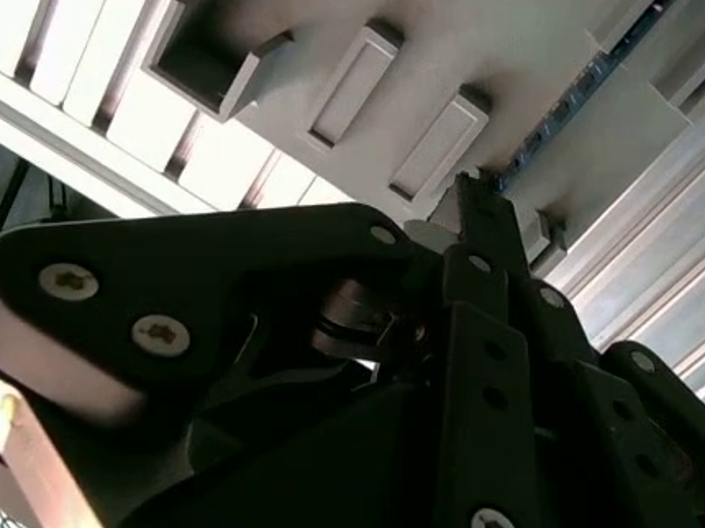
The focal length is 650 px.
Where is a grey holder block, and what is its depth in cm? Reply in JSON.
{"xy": [372, 50], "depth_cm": 26.8}
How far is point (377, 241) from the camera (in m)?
0.117
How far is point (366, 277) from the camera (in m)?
0.112
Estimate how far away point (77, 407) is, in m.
0.072
